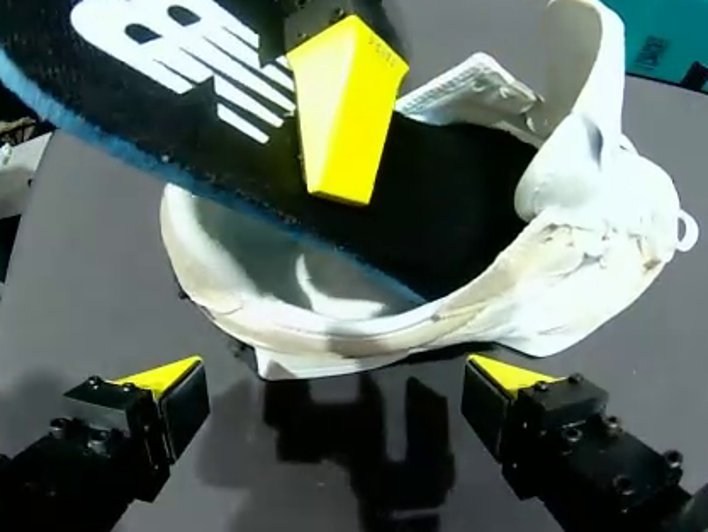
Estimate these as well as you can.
* **depth difference (the point at [447, 492] farther than the point at [245, 148]):** 9.9 cm
* **depth difference (the point at [403, 327] farther than the point at [226, 51]):** 4.7 cm
* **depth difference (the point at [445, 60] farther than the point at [328, 203]):** 18.7 cm
* **the point at [500, 24] range from camera:** 29.0 cm
* **direct distance the point at [447, 492]–the point at [500, 24]:** 40.3 cm
